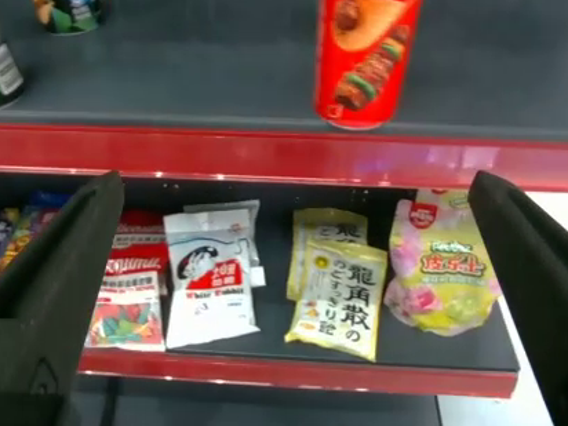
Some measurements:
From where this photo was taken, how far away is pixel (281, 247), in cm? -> ~78.3 centimetres.
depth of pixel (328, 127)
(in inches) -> ~13.9 inches.
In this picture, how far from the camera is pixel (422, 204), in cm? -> ~60.8 centimetres.
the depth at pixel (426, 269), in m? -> ~0.628 metres.
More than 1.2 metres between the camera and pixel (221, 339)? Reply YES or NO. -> NO.
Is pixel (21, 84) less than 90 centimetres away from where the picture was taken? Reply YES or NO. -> YES.
